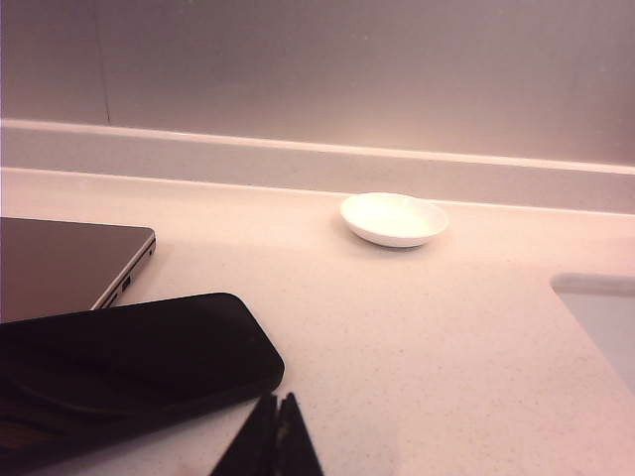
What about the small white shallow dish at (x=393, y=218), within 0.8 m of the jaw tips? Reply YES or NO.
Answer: YES.
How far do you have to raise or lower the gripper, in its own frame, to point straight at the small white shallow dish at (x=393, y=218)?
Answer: Down 0.138 m.
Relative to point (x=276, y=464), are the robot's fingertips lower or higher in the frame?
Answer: Higher.
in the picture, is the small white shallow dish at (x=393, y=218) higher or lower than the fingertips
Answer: Higher.
